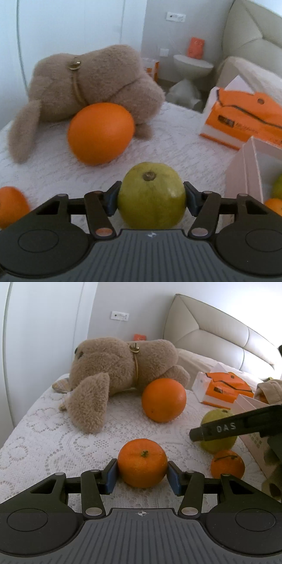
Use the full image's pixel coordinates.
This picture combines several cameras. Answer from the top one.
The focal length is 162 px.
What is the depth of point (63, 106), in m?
0.191
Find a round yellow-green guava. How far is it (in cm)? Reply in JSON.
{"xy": [151, 195], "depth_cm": 10.0}
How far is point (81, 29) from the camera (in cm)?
55.0
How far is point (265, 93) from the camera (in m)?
0.496
